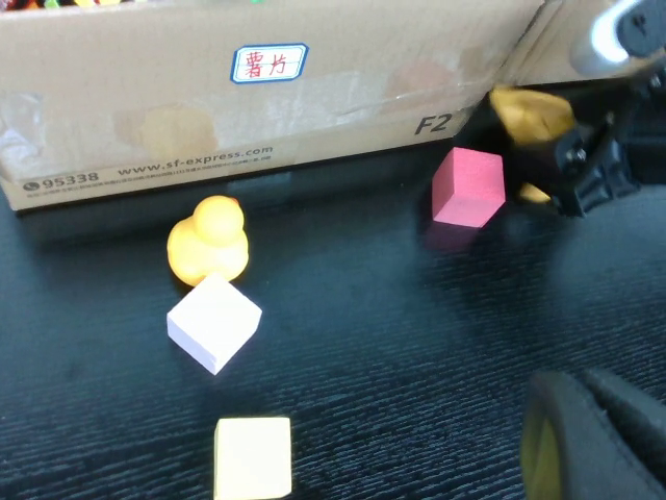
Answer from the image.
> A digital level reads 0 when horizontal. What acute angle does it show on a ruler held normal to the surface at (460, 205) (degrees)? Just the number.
3
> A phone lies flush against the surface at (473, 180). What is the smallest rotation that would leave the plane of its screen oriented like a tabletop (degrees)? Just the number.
4
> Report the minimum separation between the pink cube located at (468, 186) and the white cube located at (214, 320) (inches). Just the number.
6.1
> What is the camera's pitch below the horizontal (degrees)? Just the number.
59
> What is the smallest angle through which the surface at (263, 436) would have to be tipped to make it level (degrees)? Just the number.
3
